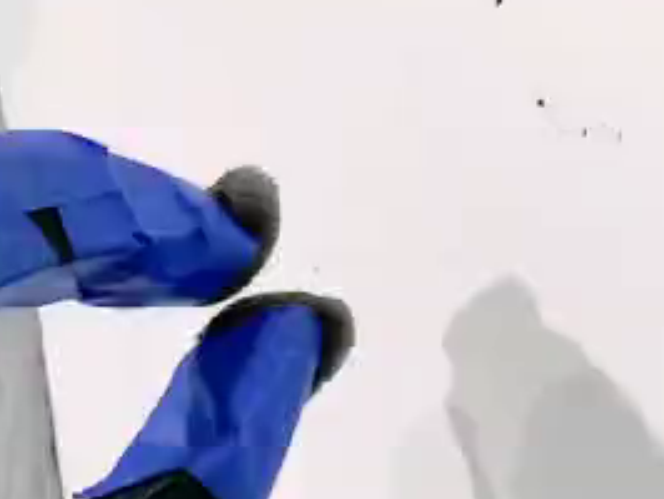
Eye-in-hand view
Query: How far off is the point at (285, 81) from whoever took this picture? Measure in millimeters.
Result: Roughly 212 millimeters from the viewpoint.
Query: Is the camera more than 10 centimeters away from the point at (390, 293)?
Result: yes
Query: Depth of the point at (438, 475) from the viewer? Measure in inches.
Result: About 6.3 inches from the camera.
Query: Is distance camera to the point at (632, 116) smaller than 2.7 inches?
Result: no
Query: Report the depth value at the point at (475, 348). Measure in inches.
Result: 6.1 inches, roughly.
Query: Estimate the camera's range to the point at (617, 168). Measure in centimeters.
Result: The depth is 13.7 centimeters.
